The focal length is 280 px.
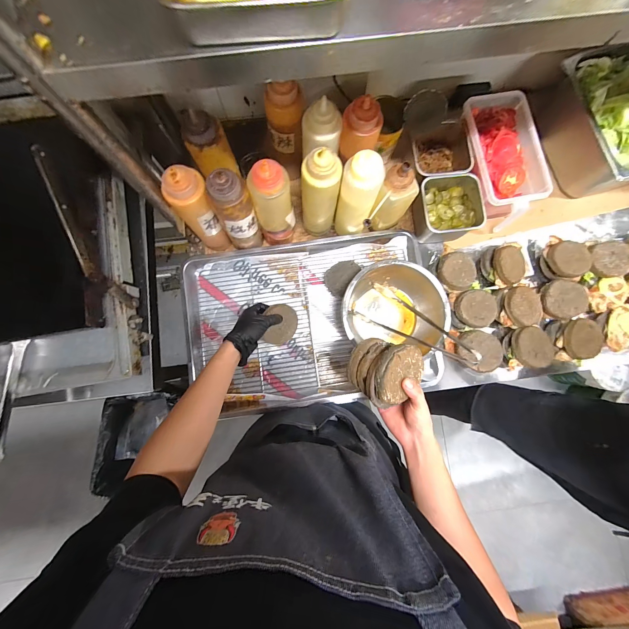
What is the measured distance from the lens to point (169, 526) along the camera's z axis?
0.231 meters

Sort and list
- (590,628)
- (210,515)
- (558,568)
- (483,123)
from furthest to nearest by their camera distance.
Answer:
(558,568) > (590,628) > (483,123) > (210,515)

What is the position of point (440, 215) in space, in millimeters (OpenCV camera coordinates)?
(309, -243, 682)

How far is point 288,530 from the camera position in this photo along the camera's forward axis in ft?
0.795

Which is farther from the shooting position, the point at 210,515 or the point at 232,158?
the point at 232,158

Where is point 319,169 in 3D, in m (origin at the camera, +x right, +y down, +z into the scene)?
(0.008, -0.256, 0.490)

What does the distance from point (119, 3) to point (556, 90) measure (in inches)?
36.57

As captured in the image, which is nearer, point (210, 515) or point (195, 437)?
point (210, 515)

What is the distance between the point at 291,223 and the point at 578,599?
6.621 ft

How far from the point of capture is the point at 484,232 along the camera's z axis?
0.734 metres

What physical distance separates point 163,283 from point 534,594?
2318mm

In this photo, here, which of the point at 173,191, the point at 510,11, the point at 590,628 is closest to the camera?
the point at 510,11

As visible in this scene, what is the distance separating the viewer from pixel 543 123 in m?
0.726

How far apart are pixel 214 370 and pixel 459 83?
911 millimetres

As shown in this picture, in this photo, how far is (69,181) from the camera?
0.501 meters

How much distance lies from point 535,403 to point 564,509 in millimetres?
1031

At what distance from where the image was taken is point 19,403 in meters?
0.543

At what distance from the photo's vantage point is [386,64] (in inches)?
24.08

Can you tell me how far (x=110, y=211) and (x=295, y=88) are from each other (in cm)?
45.8

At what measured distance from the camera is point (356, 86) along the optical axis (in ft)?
2.265

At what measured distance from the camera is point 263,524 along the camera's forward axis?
23.9 cm

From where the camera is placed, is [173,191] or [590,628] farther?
[590,628]

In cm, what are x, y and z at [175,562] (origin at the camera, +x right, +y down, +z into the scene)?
(-9.8, 17.6, 19.7)
